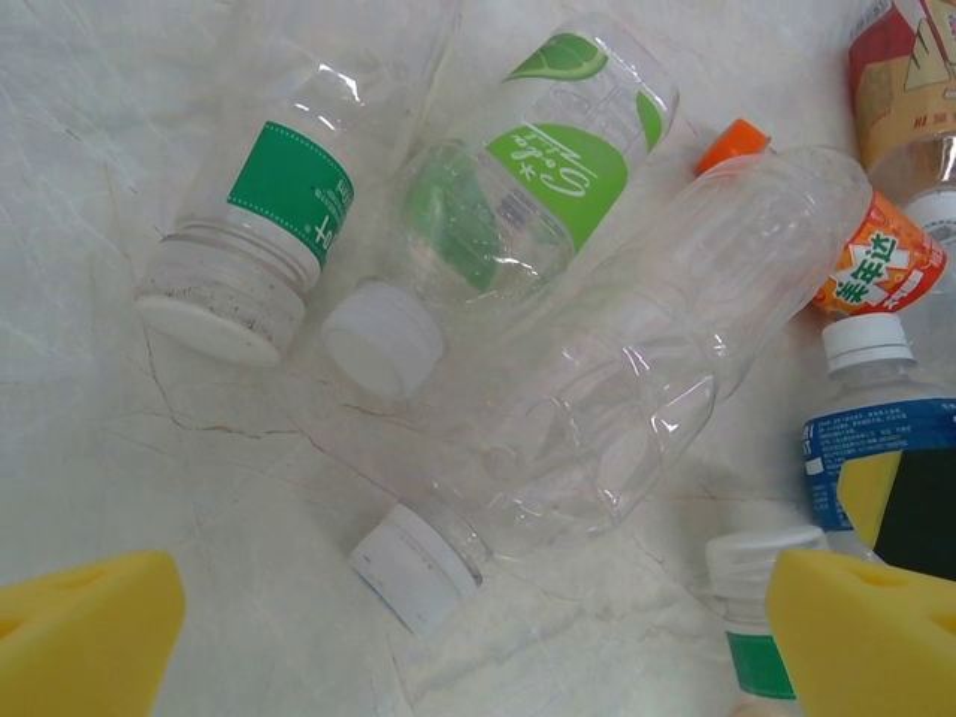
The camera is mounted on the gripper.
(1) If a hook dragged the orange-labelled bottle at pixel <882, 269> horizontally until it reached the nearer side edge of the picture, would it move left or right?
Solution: right
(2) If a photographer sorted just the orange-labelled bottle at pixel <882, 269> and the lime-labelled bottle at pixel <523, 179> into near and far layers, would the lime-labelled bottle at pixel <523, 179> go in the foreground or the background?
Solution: the foreground
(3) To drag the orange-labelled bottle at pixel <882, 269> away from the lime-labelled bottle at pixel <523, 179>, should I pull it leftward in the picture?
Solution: no
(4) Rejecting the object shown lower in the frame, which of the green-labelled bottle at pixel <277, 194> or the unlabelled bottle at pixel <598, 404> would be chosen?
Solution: the green-labelled bottle
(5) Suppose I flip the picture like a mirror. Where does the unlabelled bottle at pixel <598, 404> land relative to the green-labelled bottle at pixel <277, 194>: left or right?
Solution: left
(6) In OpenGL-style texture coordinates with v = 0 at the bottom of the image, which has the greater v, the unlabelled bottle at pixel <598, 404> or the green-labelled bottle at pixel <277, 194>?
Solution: the green-labelled bottle
